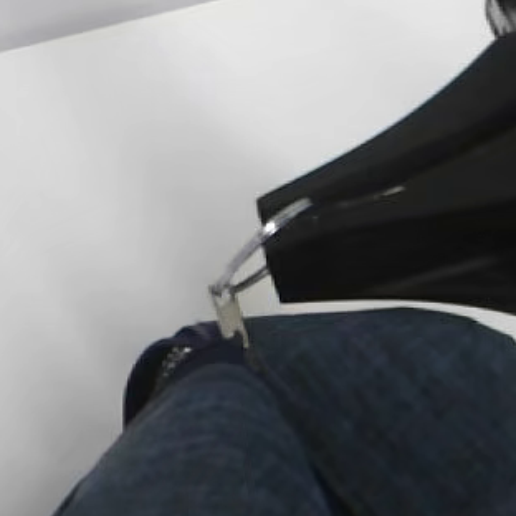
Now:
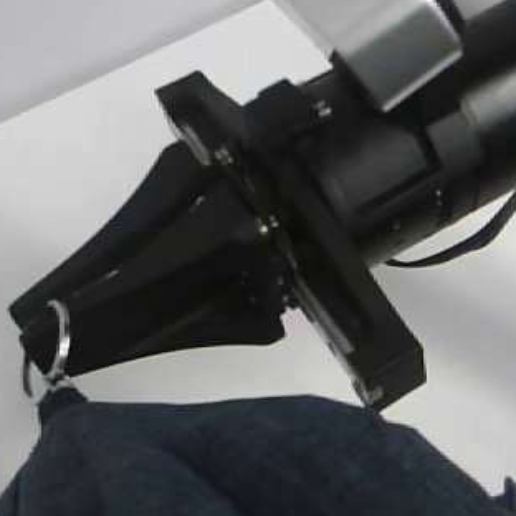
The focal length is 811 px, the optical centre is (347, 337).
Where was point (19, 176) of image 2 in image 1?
[278, 42]
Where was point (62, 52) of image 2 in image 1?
out of view
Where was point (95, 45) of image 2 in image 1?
out of view
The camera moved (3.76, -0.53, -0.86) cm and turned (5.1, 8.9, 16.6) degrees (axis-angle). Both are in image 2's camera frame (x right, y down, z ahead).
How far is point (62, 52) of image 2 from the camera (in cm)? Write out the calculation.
Same point in image 1: out of view, so can't triangulate
Depth by eye: about 53.3 cm
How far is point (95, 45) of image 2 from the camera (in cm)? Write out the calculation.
Same point in image 1: out of view, so can't triangulate
Depth by eye: about 55.4 cm
